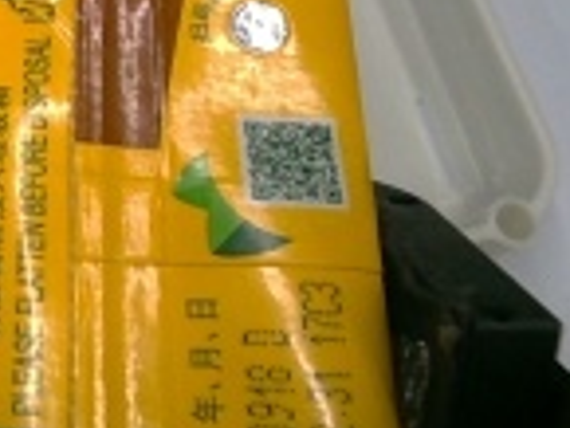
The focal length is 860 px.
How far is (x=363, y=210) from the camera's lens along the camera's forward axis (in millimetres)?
88

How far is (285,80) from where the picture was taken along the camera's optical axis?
0.09 meters

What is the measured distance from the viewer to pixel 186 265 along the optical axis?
8.2 cm

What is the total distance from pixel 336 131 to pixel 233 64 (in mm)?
12

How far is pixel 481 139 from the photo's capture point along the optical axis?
328 mm

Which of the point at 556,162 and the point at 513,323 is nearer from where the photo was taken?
the point at 513,323

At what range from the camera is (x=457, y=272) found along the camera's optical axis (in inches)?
3.36

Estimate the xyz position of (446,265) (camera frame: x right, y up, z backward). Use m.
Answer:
(0.014, -0.005, -0.087)

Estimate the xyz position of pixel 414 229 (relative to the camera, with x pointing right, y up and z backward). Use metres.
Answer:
(0.013, -0.002, -0.094)

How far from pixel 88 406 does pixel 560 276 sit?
284 mm

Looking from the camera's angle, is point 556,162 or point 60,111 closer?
point 60,111

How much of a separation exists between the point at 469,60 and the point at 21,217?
26.6 cm

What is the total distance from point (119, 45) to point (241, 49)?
13mm

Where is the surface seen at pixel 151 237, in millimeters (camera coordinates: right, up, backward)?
(-13, -2, -82)

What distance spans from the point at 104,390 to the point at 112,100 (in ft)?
0.09

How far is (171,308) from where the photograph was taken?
8.1cm

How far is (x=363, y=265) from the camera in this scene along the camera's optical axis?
0.285 ft

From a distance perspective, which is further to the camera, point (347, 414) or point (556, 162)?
point (556, 162)

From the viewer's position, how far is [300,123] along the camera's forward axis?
8.9 centimetres

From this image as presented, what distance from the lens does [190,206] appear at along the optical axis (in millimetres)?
84
